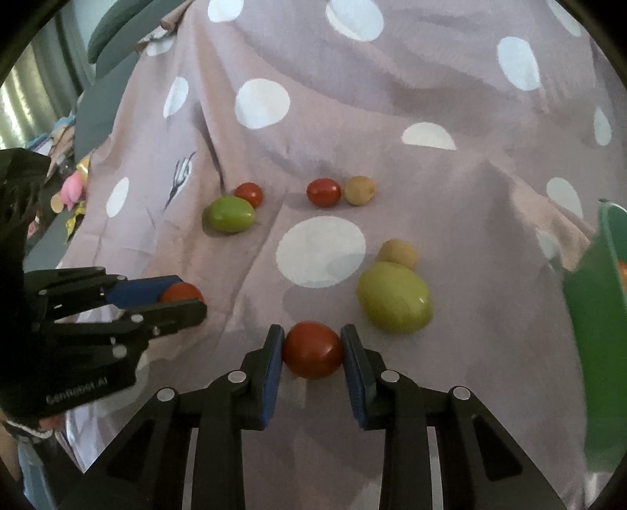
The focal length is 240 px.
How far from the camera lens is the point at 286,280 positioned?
0.555ft

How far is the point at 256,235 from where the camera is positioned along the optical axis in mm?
202

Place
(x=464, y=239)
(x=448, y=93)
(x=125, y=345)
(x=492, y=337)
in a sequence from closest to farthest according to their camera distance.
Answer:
(x=125, y=345)
(x=492, y=337)
(x=464, y=239)
(x=448, y=93)

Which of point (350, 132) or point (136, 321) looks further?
point (350, 132)

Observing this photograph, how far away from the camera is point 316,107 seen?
0.23m

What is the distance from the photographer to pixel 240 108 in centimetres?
22.2

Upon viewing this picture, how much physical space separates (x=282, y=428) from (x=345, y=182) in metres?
0.20

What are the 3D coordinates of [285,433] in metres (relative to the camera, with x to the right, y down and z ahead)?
(-0.014, 0.084, 0.102)

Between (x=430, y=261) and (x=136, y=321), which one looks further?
(x=430, y=261)

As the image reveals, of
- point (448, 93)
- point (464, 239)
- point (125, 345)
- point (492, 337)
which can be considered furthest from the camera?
point (448, 93)

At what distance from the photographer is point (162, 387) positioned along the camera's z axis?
0.383 ft

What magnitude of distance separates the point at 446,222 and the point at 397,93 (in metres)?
0.16

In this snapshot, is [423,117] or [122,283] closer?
[122,283]

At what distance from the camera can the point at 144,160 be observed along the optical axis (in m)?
0.27

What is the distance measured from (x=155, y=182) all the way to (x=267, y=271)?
0.734 ft

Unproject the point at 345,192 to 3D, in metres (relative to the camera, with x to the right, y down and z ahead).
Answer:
(0.028, -0.064, 0.196)

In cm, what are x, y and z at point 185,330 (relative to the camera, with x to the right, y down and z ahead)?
(-9.1, 4.4, 15.1)

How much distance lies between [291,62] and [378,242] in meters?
0.24

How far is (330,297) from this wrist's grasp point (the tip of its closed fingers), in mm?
33

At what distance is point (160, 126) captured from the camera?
0.26 meters

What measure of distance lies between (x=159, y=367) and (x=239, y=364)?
0.189 feet

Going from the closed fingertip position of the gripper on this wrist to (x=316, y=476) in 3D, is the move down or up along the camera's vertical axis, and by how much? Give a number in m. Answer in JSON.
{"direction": "down", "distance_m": 0.057}

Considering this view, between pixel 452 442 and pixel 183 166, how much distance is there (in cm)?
29.5

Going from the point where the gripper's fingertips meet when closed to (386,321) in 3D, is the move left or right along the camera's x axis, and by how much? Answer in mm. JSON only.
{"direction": "right", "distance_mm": 37}

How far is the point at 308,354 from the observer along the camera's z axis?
0.10 metres

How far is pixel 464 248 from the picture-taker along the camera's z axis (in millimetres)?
147

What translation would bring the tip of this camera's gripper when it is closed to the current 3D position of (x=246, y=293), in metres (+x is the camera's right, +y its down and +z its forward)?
(-0.048, -0.019, 0.038)
